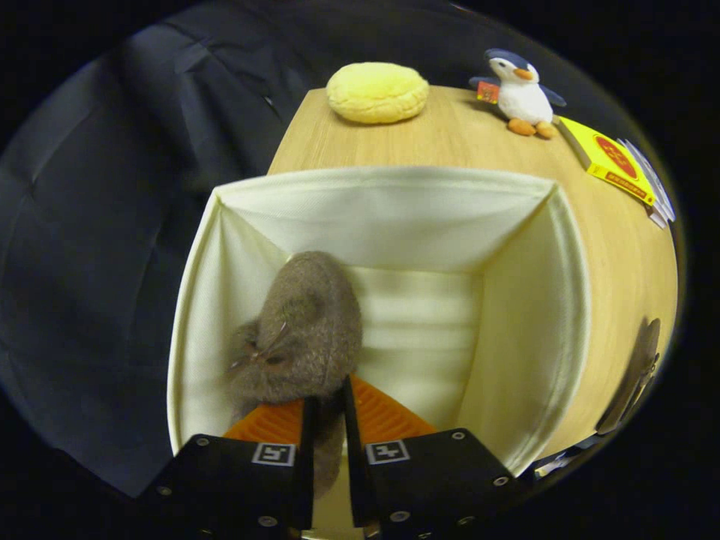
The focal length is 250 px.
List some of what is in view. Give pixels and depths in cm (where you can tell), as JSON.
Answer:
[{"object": "yellow flat packet", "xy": [613, 159]}, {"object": "plush penguin", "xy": [520, 90]}, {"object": "wooden table", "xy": [466, 139], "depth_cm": 29.7}, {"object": "cream fabric storage box", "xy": [530, 322], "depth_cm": 11.8}, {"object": "yellow round cushion", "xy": [377, 91]}, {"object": "fuzzy grey-brown shoe", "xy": [305, 330], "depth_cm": 13.4}]

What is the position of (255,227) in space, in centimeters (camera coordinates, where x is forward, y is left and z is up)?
(16.1, 7.3, 3.5)

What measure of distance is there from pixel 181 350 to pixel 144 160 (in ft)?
1.943

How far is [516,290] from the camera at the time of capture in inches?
5.76

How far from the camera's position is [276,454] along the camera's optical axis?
56mm

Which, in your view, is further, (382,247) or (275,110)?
(275,110)

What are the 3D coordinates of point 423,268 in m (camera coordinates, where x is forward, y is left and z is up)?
(0.234, -0.062, 0.002)

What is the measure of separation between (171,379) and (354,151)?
36.0 cm

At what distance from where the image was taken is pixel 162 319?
0.461 m

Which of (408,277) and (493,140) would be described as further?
(493,140)

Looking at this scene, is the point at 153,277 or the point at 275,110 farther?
the point at 275,110

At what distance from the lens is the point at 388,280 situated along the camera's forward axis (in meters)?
0.246

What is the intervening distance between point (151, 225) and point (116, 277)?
0.168 metres

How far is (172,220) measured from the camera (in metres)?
0.481

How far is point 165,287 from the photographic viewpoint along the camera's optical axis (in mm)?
473

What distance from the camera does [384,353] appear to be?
229 millimetres

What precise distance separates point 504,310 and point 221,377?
0.665 feet

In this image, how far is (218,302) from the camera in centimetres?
12.6
